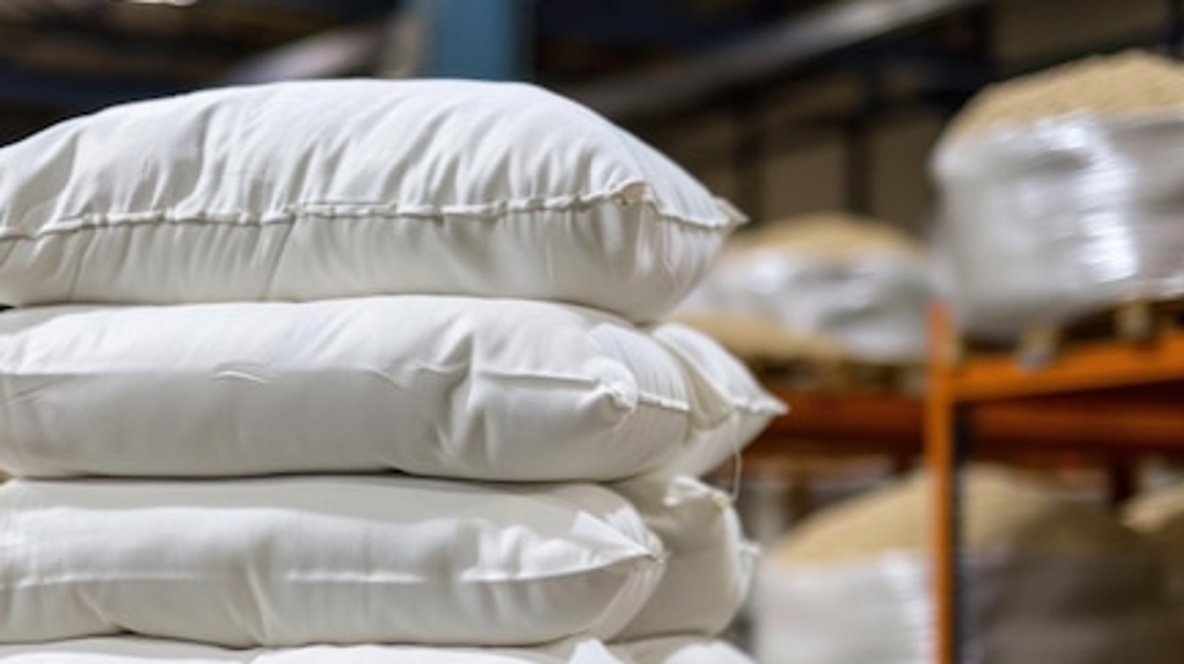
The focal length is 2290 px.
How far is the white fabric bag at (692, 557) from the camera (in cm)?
392.8
